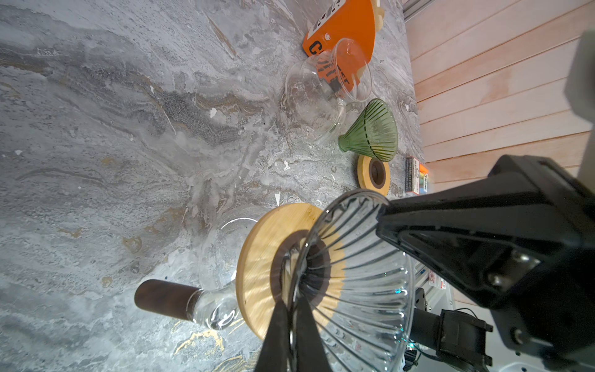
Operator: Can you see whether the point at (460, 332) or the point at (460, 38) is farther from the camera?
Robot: the point at (460, 38)
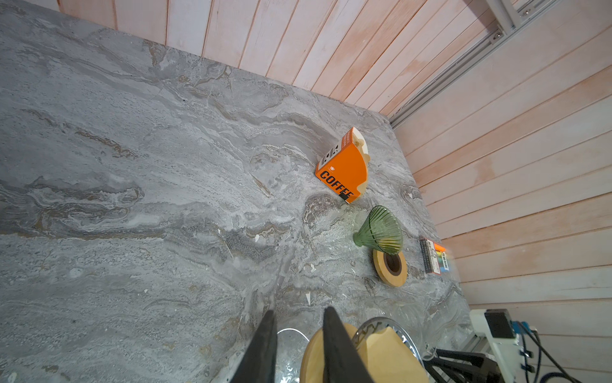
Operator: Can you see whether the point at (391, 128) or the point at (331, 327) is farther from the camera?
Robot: the point at (391, 128)
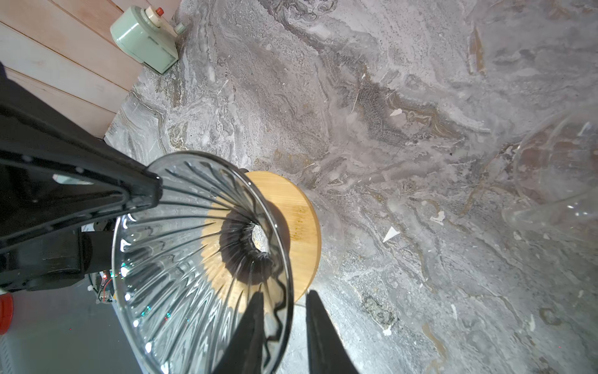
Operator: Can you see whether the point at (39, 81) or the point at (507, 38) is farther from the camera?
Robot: the point at (39, 81)
